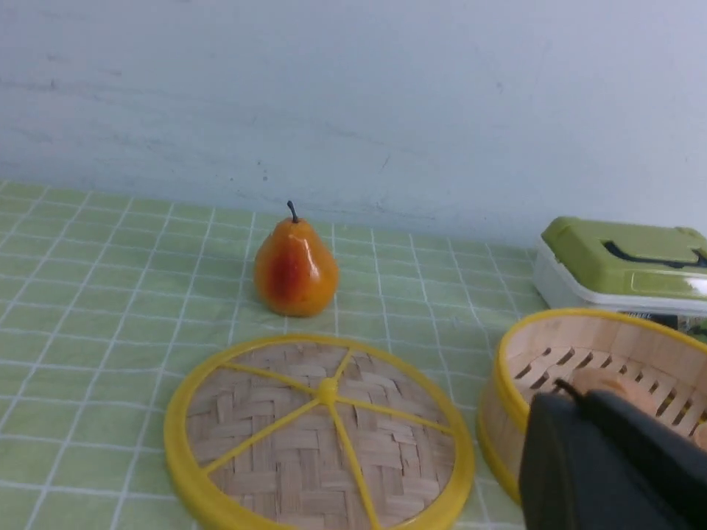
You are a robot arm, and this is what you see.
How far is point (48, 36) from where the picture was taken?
72.5 cm.
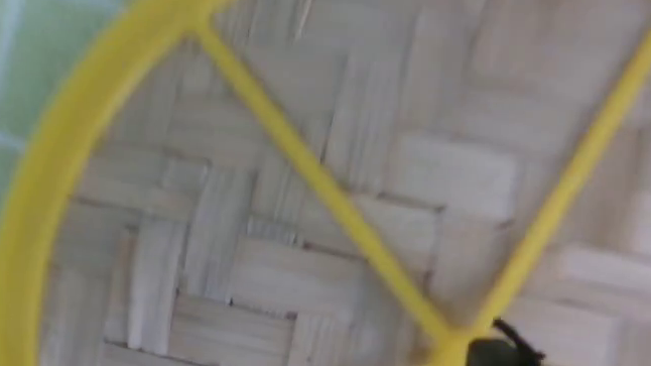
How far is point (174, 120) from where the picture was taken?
22.4 cm.
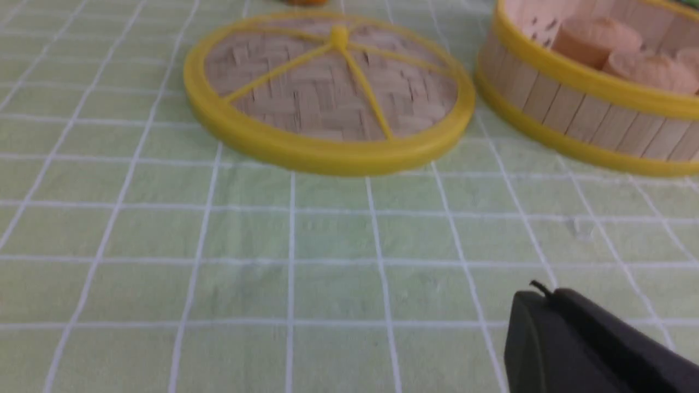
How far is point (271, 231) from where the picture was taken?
27.3 cm.
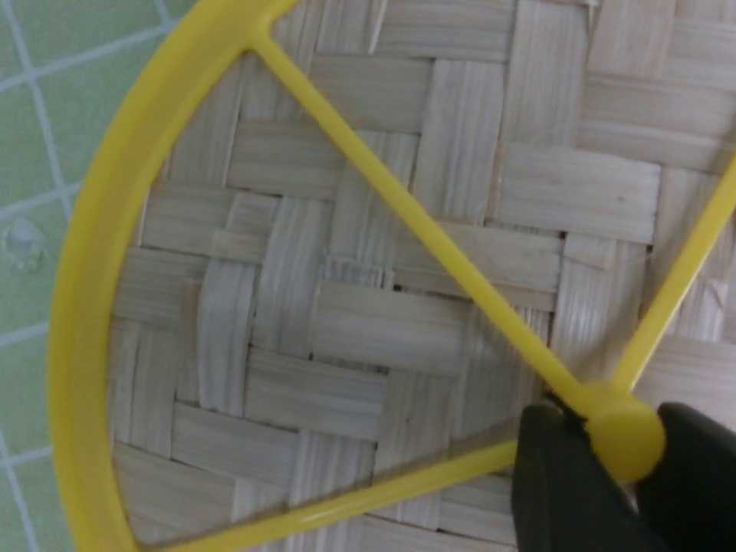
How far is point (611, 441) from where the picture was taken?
11.2 cm.
